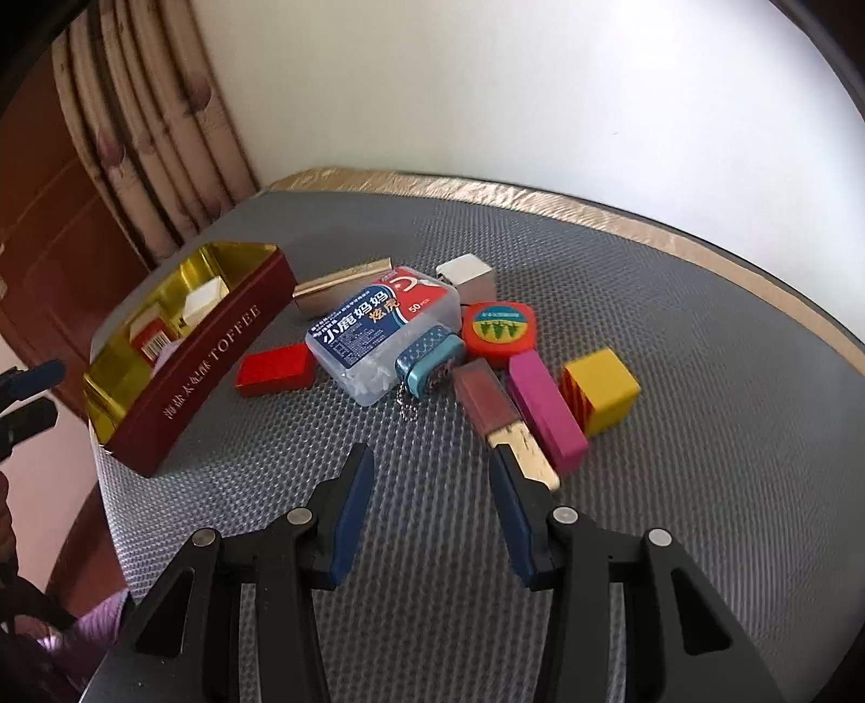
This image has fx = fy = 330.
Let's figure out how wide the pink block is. 2.0 cm
